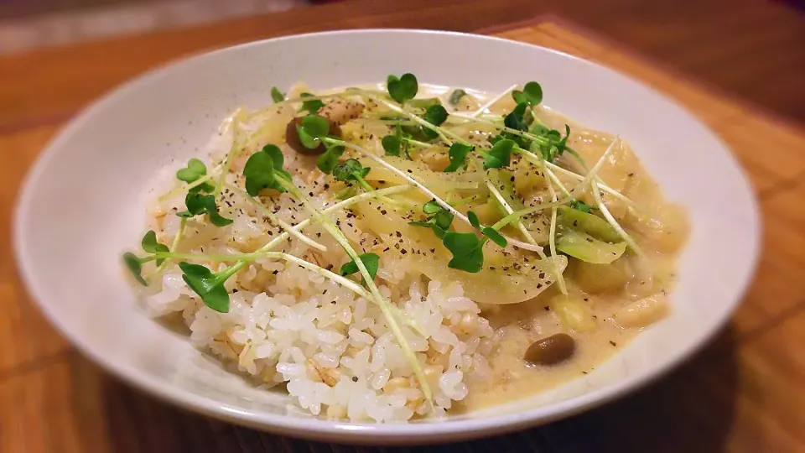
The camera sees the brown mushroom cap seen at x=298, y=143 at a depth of 11.5 inches.
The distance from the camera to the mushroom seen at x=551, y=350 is 9.4 inches.
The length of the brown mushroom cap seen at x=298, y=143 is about 0.7 inches.
